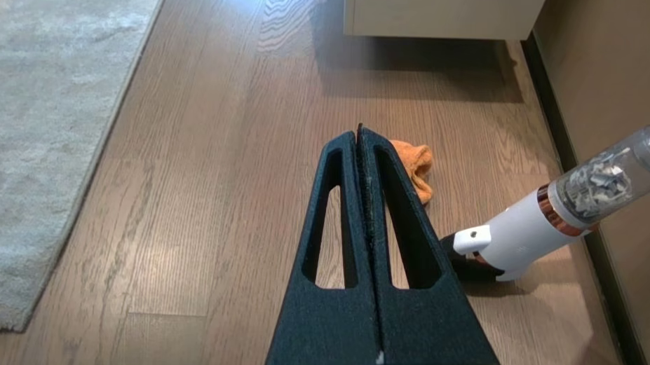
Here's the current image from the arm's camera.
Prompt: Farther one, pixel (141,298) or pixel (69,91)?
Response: Farther: pixel (69,91)

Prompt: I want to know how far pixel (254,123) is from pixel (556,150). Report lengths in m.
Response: That's roughly 0.624 meters.

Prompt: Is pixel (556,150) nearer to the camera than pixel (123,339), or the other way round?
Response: Pixel (123,339), by the look of it.

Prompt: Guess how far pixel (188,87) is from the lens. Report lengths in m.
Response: Pixel (188,87) sits about 0.988 meters away.

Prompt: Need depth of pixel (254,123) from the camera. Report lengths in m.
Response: Looks like 0.936 meters.

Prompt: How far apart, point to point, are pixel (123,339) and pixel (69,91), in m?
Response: Approximately 0.580 meters.

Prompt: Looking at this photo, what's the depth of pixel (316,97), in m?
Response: Estimated at 0.984 meters.

